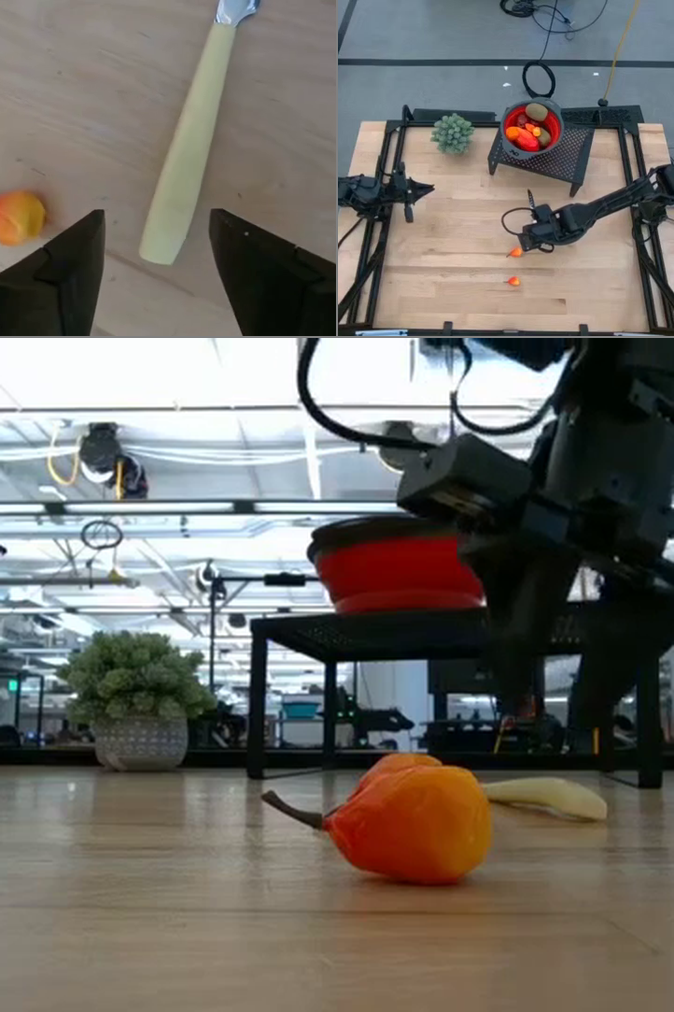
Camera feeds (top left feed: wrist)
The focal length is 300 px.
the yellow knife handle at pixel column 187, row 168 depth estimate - 5 in
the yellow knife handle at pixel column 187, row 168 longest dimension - 4 in
